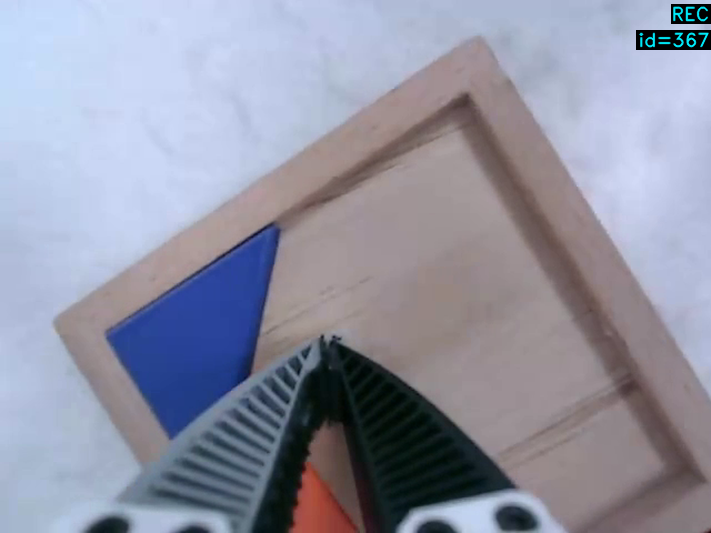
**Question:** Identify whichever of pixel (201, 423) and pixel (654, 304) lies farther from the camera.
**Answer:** pixel (654, 304)

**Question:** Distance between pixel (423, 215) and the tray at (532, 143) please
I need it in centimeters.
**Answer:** 2.9

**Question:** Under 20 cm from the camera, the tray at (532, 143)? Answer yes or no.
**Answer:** yes

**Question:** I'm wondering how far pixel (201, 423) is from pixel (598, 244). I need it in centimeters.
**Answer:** 9.2

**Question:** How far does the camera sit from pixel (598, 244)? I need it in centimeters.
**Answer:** 11.2

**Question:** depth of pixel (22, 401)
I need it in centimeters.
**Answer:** 12.7

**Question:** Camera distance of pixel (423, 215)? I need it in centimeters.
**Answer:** 12.0

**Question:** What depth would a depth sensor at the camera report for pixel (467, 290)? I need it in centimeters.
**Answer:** 12.0

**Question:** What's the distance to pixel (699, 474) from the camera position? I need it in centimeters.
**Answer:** 11.3

